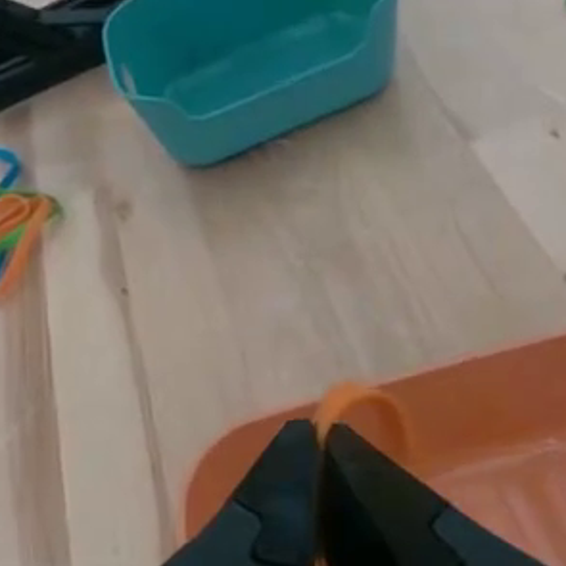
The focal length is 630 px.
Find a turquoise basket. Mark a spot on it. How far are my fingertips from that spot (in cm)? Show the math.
Where the fingertips would meet: at (325, 446), depth ≈ 10.9 cm
Turquoise basket: at (235, 64), depth ≈ 39.0 cm
Forward = object depth − fingertip depth = 39.0 − 10.9 = 28.1 cm
Right of the fingertips ≈ -3.0 cm
Down from the fingertips ≈ -19.1 cm
Total distance = √(forward² + right² + down²) = √(28.1² + (-3.0)² + (-19.1)²) = 34.1 cm
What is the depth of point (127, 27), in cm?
35.7
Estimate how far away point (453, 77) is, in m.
0.337
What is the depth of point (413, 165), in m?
0.314
